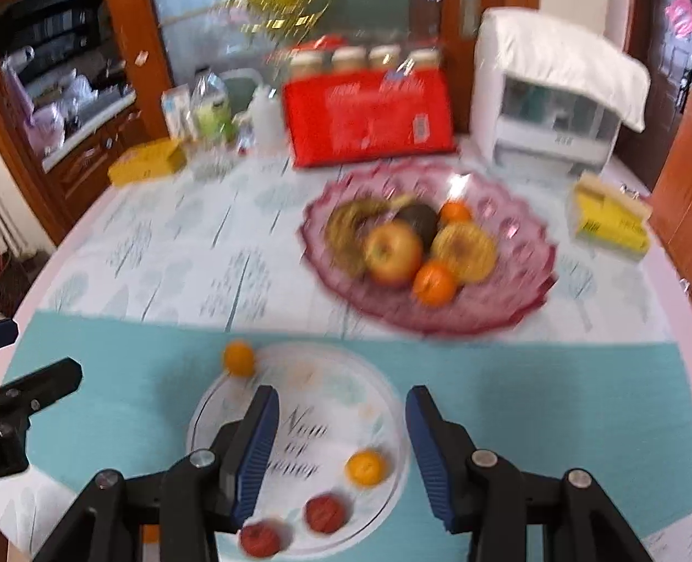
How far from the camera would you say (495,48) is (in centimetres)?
35.6

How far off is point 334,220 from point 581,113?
1.506 feet

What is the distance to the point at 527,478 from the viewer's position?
6.7 centimetres

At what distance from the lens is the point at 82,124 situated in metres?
1.107

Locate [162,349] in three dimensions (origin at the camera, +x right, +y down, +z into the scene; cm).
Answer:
(-20.7, 7.4, 33.2)

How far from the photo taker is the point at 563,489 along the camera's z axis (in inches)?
2.32

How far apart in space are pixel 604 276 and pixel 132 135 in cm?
202.2

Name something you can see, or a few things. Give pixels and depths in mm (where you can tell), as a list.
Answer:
- pink glass bowl (523, 280)
- teal mat (532, 422): 258 mm
- red fruit (324, 513): 201 mm
- white appliance (550, 109): 414 mm
- white printed plate (373, 394): 291 mm

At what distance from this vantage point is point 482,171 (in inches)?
21.03

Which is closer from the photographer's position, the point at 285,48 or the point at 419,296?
the point at 419,296

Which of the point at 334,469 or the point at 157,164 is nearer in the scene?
the point at 334,469

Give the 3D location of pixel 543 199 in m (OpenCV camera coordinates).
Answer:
(0.327, -0.140, 0.480)

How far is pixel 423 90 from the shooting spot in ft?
1.608

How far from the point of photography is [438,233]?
355 mm

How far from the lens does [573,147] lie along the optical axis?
0.430 m

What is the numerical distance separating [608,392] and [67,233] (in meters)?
1.673

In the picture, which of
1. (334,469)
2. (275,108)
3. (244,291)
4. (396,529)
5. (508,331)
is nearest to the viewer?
(396,529)

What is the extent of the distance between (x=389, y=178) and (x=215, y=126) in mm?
403
